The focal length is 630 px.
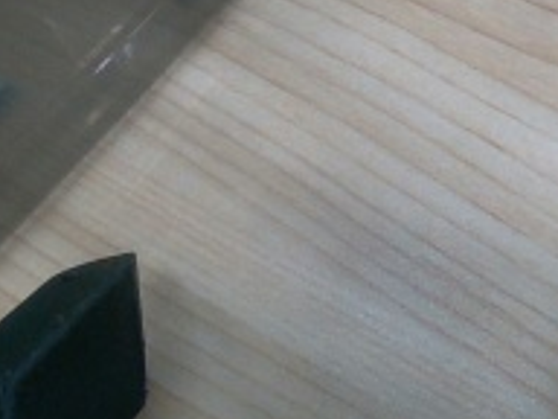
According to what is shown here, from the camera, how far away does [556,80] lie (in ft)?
0.429

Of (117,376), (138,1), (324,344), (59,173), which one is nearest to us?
(117,376)

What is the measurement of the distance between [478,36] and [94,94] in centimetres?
8.3

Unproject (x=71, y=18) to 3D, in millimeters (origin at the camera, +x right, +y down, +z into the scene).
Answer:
(-46, -42, 150)

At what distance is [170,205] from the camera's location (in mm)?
120

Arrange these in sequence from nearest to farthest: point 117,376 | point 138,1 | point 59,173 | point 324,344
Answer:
point 117,376
point 324,344
point 59,173
point 138,1

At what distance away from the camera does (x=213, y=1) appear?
15.0cm

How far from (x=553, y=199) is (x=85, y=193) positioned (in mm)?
88

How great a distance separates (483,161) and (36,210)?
0.280 feet

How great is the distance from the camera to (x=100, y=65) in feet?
0.462

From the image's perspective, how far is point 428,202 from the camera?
0.116 meters

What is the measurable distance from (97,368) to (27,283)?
1.71 inches

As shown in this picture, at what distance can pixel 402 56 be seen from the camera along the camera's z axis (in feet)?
0.449

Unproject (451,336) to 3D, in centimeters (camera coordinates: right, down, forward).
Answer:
(2.9, 2.1, 10.2)

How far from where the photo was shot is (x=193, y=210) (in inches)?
4.70

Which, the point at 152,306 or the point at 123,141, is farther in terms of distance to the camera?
the point at 123,141

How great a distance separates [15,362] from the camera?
6.3 cm

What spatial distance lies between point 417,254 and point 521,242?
1.9 centimetres

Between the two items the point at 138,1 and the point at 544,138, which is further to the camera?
the point at 138,1

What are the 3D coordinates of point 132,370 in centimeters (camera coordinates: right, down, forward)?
(-2.1, 2.3, 8.9)

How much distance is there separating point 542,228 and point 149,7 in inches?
3.89

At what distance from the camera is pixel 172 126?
131 millimetres

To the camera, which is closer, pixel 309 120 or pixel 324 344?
pixel 324 344
